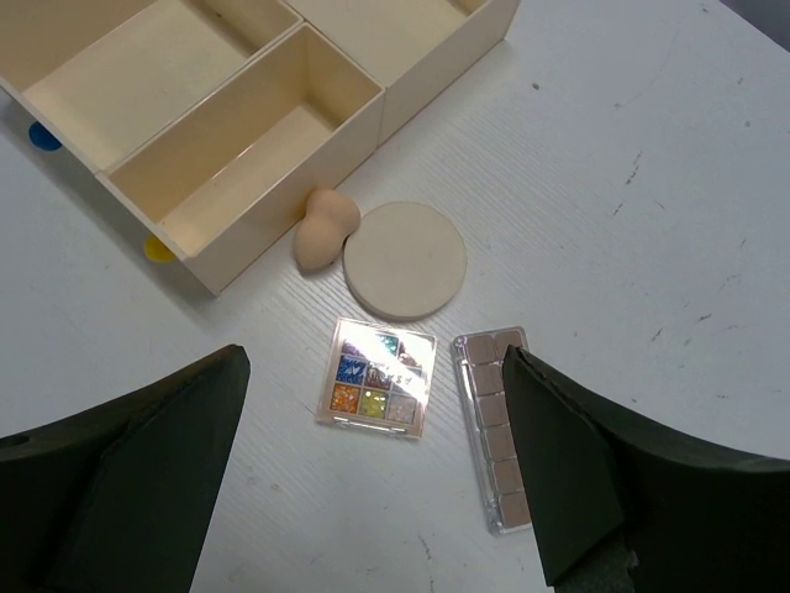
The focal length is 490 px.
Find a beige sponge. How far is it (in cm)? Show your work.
Pixel: (325, 229)
Edges: (304, 273), (341, 195)
Size in the image = √((341 − 304)² + (273 − 195)²) = 86 px
True size ≈ 6.0 cm
Distance from the camera = focal length × true size / size in the image = 490 × 6.0 / 86 = 34.2 cm
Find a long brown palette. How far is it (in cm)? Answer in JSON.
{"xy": [494, 428], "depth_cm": 32.4}
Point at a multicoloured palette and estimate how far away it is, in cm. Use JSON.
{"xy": [377, 378], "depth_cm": 32.8}
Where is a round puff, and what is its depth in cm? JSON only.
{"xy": [405, 258], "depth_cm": 34.7}
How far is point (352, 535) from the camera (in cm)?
30.5
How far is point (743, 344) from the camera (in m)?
0.370
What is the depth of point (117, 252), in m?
0.337
